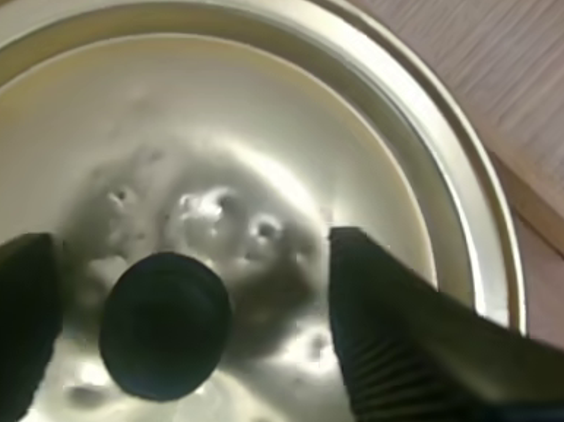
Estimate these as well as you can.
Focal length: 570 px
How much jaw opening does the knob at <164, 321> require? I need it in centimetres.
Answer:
2.5 cm
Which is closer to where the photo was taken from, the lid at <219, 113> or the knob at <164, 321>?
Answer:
the knob
